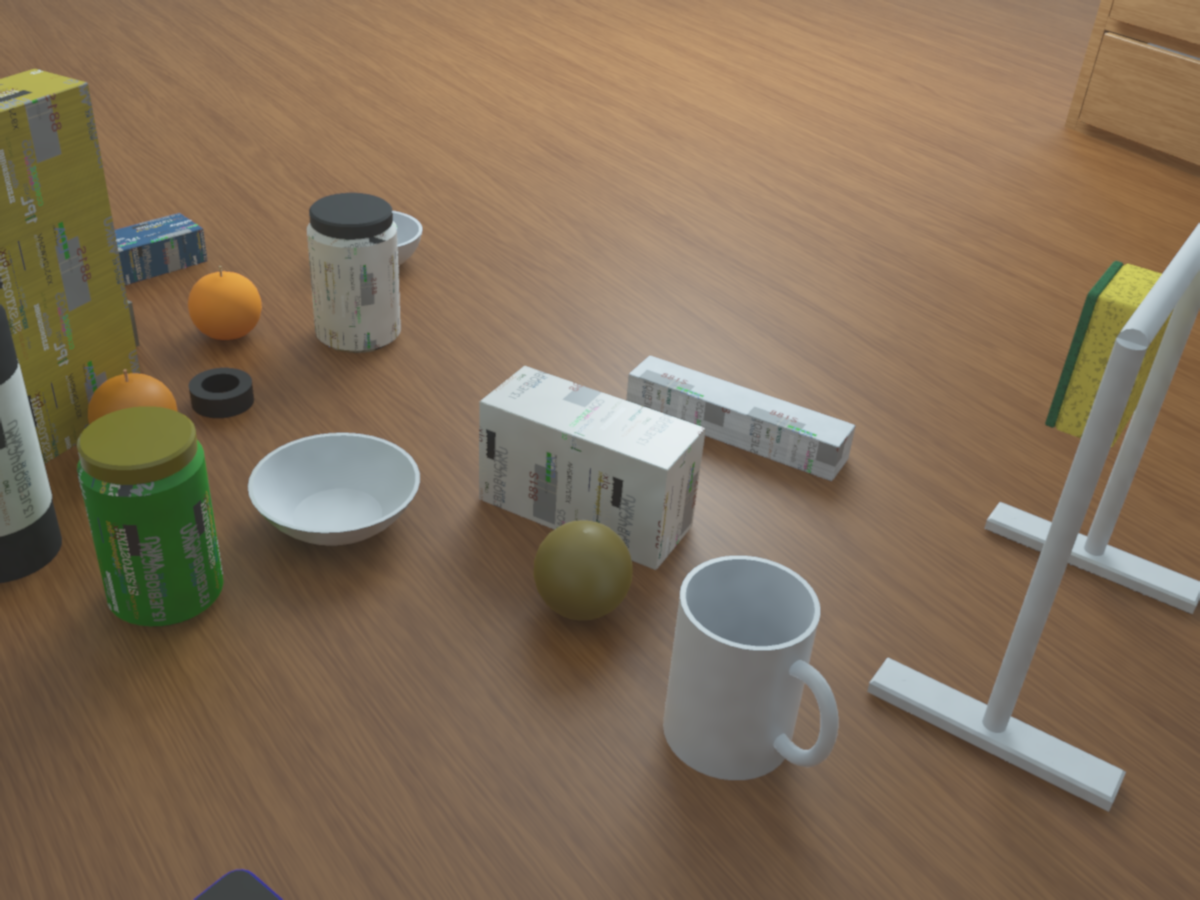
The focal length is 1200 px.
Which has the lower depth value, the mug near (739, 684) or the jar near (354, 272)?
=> the mug
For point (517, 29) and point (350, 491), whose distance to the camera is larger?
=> point (517, 29)
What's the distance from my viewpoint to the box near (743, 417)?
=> 101.1 cm
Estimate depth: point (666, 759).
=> 74.1 cm
